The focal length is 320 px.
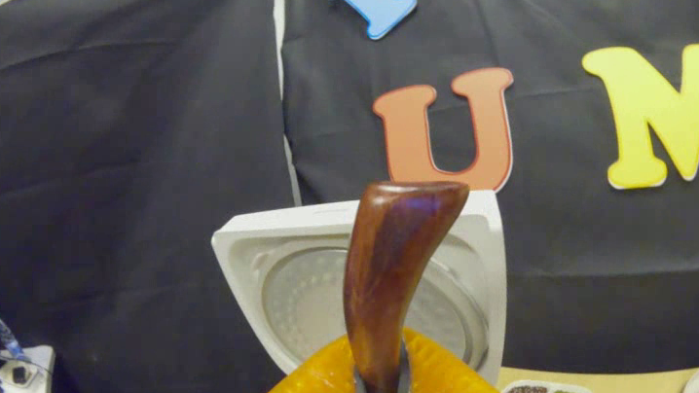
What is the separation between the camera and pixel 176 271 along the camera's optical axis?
2.014 feet

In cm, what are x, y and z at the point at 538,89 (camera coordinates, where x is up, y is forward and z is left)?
(21.7, 44.7, -32.4)

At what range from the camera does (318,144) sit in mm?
752

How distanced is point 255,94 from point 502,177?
0.62 m

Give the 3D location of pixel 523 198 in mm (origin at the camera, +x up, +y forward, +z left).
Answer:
(-2, 478, -296)

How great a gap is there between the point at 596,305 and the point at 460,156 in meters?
0.41

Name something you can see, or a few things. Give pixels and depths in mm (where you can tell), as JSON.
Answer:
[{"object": "open lid", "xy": [287, 288]}, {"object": "white tray", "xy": [550, 392], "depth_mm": 335}]

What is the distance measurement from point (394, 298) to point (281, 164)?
718mm

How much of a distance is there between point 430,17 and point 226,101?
1.722 feet

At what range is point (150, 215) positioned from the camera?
602mm

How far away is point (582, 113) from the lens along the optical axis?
0.40 meters

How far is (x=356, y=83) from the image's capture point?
2.230 feet

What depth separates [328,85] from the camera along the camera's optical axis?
0.73 meters

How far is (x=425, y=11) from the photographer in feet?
1.83

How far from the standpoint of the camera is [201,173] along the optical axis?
2.192 ft

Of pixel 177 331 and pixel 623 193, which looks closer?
pixel 623 193

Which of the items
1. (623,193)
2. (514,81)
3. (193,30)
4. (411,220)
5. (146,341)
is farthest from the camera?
(193,30)

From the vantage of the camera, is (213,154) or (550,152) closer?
(550,152)
